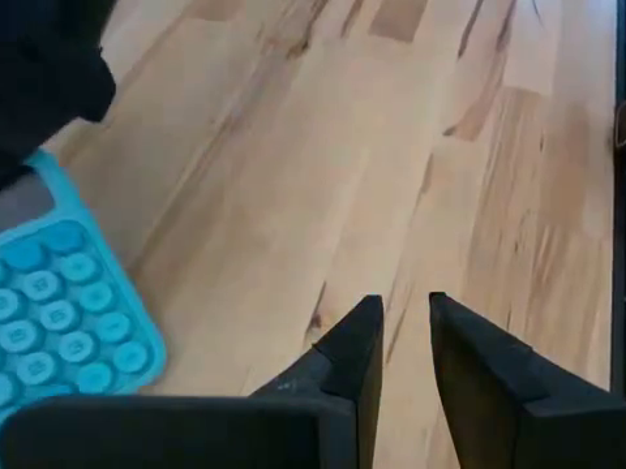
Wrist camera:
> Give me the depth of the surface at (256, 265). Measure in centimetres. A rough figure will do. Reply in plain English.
From where the picture was taken, the surface at (256, 265) is about 30 centimetres away.
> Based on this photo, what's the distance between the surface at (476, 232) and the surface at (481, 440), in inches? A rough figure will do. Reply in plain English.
The actual distance between the surface at (476, 232) and the surface at (481, 440) is close to 10 inches.
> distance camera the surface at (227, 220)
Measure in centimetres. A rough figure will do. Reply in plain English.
Seen from the camera, the surface at (227, 220) lies at a depth of 32 centimetres.
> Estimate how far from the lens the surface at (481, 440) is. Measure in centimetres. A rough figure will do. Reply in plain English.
The surface at (481, 440) appears at a camera distance of 6 centimetres.
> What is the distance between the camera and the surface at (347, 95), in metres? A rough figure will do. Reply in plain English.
The surface at (347, 95) is at a depth of 0.37 metres.
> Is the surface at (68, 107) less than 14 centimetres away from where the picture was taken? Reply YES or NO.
NO.
